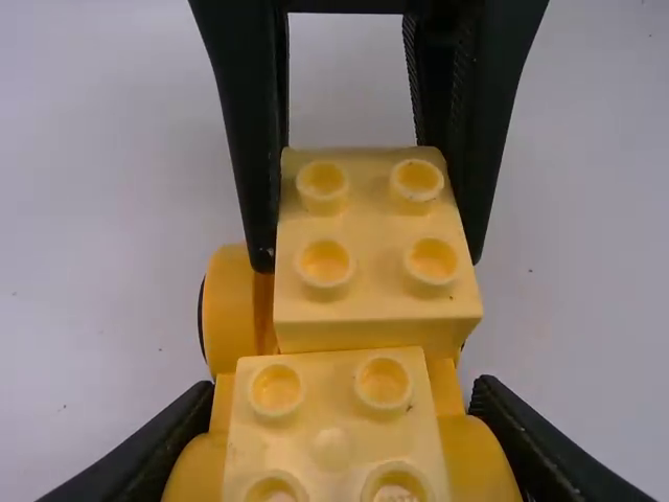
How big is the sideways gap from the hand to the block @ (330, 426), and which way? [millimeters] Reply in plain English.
2 millimetres left, roughly.
